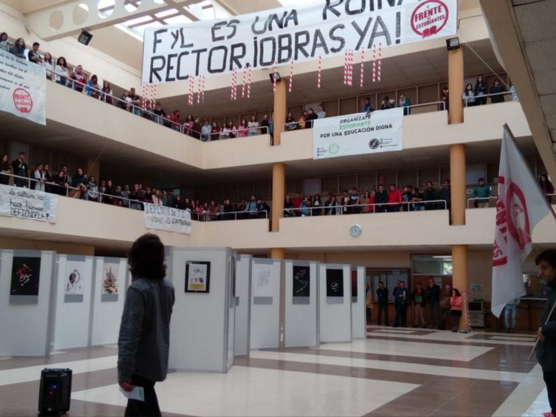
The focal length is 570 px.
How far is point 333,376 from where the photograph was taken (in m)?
10.2

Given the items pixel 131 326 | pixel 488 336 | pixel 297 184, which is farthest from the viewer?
pixel 297 184

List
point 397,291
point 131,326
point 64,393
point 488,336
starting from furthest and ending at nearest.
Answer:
point 397,291, point 488,336, point 64,393, point 131,326

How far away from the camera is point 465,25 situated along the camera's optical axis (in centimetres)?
2316

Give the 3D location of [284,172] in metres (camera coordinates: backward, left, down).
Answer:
(-27.85, -0.33, -1.76)

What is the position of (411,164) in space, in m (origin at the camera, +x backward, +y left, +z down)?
(-27.26, -6.32, -2.07)

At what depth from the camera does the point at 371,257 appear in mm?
27201

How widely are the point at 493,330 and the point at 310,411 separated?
17.9m

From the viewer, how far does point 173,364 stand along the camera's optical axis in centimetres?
1045

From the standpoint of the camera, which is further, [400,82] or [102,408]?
[400,82]

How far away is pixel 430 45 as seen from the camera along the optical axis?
23.5 meters

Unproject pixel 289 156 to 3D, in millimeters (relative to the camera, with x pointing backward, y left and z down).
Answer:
(-26278, -533, -2381)

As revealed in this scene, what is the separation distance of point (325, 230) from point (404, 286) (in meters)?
4.15

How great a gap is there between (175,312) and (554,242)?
1546 cm

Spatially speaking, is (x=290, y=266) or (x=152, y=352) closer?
(x=152, y=352)

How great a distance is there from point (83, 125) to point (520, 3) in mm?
20010

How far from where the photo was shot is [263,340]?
14.2 metres

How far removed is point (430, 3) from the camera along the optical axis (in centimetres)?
1708

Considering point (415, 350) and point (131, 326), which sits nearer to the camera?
point (131, 326)

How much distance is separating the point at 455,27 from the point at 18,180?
15.5 meters

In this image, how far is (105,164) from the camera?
2838 centimetres

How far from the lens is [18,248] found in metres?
22.1

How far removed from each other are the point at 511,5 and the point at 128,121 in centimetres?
2156
